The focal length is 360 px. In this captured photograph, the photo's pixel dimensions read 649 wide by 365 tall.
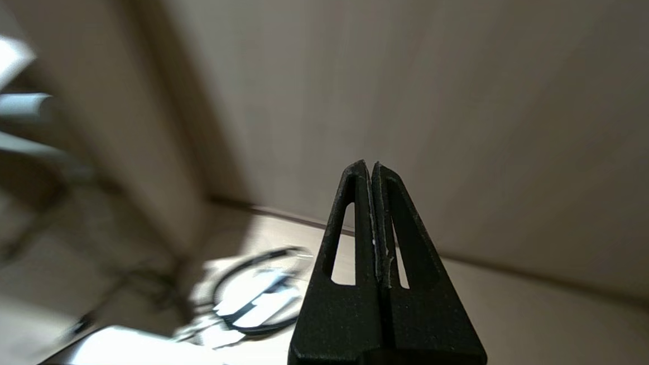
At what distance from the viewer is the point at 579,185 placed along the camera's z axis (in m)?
0.486

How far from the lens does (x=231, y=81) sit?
0.526 metres

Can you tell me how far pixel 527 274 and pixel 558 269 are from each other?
0.235 feet

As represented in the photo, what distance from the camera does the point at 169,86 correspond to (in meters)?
0.576

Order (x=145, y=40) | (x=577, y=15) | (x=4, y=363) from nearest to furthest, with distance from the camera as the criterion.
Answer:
(x=577, y=15), (x=145, y=40), (x=4, y=363)

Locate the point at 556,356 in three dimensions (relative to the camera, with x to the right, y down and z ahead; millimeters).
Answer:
(523, 393, 782)

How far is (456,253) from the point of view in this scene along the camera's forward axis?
79.4 cm

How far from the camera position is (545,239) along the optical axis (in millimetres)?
645

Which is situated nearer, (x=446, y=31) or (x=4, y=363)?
(x=446, y=31)

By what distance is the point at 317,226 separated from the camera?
2.925ft

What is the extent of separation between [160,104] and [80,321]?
545 mm

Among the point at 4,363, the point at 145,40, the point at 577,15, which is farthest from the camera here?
the point at 4,363

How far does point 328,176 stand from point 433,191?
0.188 m

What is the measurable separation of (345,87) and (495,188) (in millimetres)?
279

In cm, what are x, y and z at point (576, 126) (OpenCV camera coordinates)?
(29.2, -6.5, 40.5)

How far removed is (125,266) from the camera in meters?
0.853

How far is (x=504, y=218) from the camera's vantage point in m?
0.605

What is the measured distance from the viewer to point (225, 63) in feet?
1.633

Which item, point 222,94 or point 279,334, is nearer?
point 222,94

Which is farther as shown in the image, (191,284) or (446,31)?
(191,284)

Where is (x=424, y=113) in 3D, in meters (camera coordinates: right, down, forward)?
(0.129, -0.089, 0.459)

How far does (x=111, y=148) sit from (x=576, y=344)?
100.3cm

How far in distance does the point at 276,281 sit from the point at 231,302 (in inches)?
4.18
